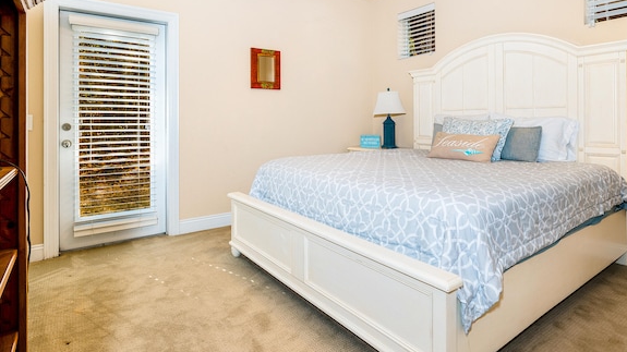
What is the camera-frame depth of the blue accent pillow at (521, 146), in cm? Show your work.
Opposite edges: (504, 144), (540, 144)
Actual span across the view ≈ 25.7 cm
Span in pixels = 540 - 504 = 36 px
Focal length ≈ 390 px
Depth = focal length × actual span / span in pixels = 390 × 25.7 / 36 = 278.4 cm
